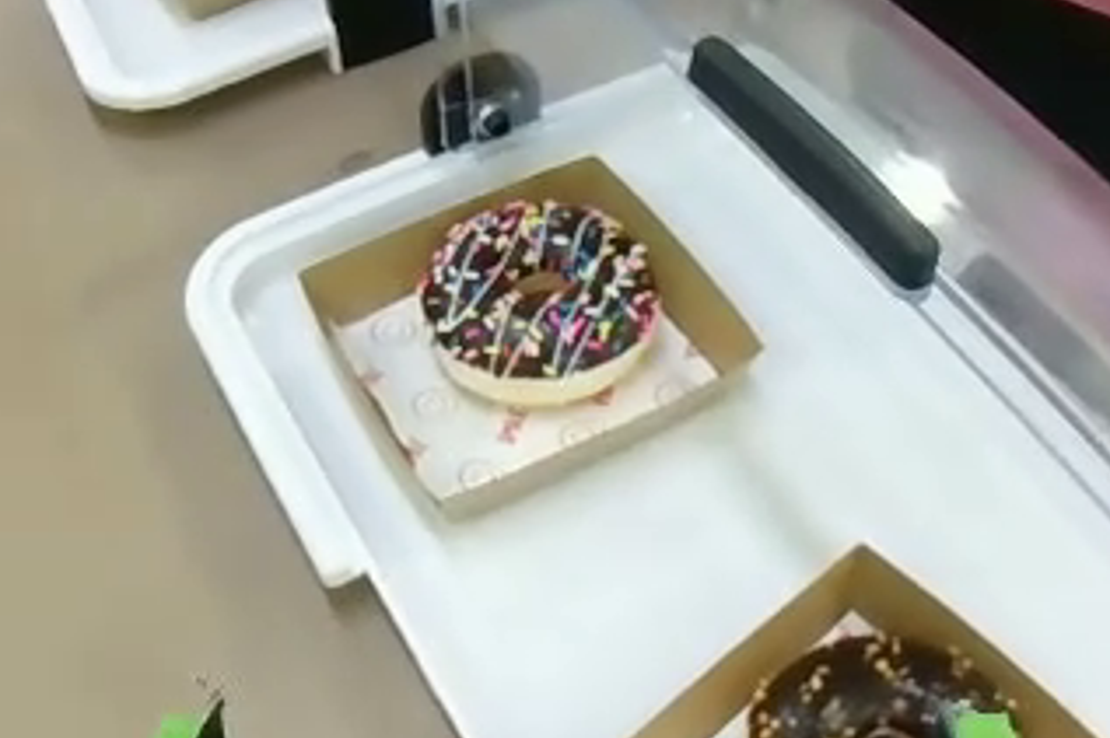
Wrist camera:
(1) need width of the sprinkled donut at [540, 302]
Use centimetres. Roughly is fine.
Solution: I'd put it at 9 centimetres.
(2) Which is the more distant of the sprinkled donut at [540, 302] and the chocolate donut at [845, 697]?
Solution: Looks like the sprinkled donut.
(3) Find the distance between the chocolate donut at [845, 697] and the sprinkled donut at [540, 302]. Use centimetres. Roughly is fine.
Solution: About 19 centimetres, straight-line.
